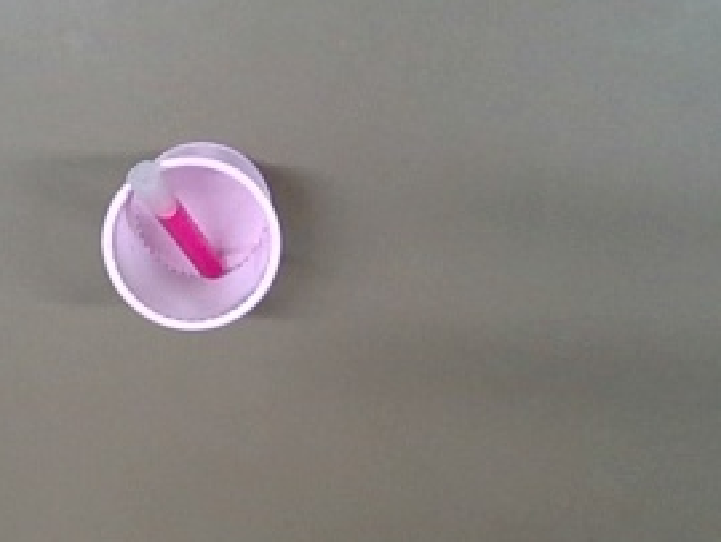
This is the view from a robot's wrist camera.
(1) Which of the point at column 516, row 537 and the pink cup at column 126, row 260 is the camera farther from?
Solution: point at column 516, row 537
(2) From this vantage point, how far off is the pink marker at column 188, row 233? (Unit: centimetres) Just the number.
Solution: 56.2
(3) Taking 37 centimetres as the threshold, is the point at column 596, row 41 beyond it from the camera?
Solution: Yes.
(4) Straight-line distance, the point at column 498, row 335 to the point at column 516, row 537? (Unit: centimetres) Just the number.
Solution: 13.2
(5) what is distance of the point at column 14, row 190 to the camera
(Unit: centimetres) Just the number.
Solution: 59.6
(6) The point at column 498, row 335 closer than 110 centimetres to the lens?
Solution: Yes.
